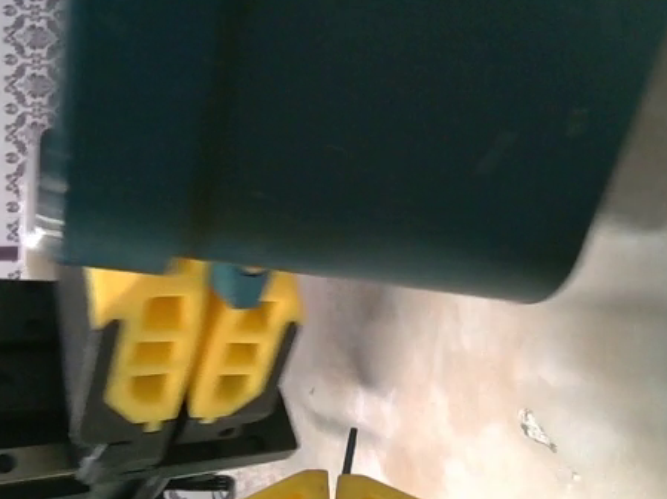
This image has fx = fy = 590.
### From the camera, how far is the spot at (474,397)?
~14.9 cm.

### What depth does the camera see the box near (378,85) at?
~7.1 cm.

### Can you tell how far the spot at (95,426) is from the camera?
~14.5 cm.

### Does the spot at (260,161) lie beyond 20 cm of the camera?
No.

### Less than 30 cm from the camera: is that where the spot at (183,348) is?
Yes.

